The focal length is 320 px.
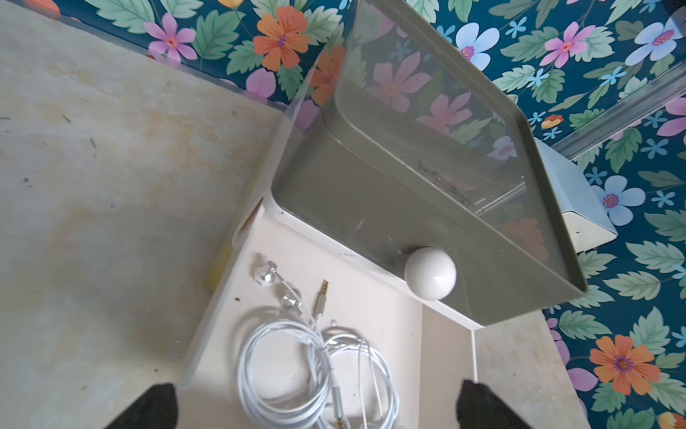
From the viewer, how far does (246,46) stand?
425 millimetres

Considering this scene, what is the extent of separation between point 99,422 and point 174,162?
8.67 inches

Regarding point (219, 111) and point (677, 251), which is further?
point (677, 251)

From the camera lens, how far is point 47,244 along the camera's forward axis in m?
0.233

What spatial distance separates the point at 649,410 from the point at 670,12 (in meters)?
0.582

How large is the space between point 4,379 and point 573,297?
0.360 meters

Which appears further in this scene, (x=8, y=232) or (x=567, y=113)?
(x=567, y=113)

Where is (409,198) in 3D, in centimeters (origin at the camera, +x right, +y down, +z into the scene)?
(3.3, -0.8, 16.7)

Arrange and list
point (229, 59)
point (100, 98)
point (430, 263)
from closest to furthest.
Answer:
point (430, 263)
point (100, 98)
point (229, 59)

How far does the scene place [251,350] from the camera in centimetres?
20.1

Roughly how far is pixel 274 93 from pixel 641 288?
700 mm

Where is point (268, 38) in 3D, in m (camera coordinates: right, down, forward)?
(-0.100, -0.217, 0.421)

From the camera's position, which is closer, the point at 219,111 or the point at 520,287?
the point at 520,287

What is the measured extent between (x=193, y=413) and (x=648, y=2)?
2.311 ft

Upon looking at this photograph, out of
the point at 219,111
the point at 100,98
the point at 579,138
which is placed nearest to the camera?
the point at 100,98

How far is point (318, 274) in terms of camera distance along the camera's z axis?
0.839 feet

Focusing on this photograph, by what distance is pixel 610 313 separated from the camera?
622 mm

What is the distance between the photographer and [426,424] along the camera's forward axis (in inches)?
9.50

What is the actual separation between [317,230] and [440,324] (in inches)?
5.87

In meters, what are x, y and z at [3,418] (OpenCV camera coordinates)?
(-0.206, 0.116, 0.181)

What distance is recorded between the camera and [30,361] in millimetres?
199

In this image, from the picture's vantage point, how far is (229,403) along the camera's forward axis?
0.184 metres

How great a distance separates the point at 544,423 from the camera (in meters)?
0.491
